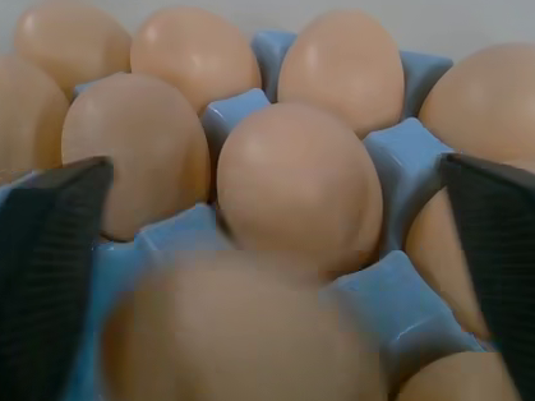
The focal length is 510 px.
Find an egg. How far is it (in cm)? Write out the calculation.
Position in the image: (342, 68)
Opposite edges: (292, 44), (403, 92)
Span in the image = √((403 − 292)² + (92 − 44)²) = 121 px
Actual span ≈ 3.6 cm
Distance = focal length × actual span / span in the image = 510 × 3.6 / 121 = 15.2 cm
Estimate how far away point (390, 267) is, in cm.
10.4
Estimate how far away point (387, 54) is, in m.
0.150
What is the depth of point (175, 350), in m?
0.075
